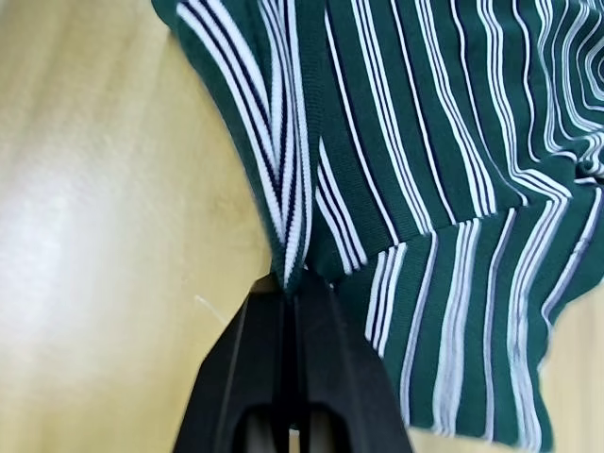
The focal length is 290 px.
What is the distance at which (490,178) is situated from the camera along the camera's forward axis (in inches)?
5.53

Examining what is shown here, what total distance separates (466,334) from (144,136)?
0.490ft

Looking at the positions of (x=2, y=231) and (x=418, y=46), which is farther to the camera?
(x=418, y=46)

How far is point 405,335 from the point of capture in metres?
0.12

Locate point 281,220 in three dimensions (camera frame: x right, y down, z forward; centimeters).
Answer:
(-0.7, -0.8, 9.7)

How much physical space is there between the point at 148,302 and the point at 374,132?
0.11m

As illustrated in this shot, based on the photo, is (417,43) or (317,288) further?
(417,43)

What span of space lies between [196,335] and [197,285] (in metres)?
0.02

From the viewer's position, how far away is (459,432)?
0.12 m

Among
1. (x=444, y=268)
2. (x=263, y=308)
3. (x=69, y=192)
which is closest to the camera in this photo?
(x=263, y=308)

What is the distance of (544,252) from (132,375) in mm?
185

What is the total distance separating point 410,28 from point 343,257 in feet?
0.37

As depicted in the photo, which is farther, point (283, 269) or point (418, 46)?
point (418, 46)

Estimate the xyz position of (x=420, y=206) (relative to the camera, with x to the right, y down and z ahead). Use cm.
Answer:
(5.2, -1.6, 12.6)

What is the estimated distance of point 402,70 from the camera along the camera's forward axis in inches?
5.13

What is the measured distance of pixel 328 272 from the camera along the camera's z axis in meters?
0.11

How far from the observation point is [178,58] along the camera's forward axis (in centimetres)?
10.3

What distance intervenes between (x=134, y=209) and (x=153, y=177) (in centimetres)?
1.3

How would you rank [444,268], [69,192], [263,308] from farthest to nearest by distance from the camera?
[444,268]
[69,192]
[263,308]

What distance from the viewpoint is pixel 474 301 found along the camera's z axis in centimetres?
12.7

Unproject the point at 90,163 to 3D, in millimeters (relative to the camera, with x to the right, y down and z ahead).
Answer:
(-71, -26, 95)

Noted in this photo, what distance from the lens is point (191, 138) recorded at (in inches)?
4.08

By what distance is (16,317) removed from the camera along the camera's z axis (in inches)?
3.37
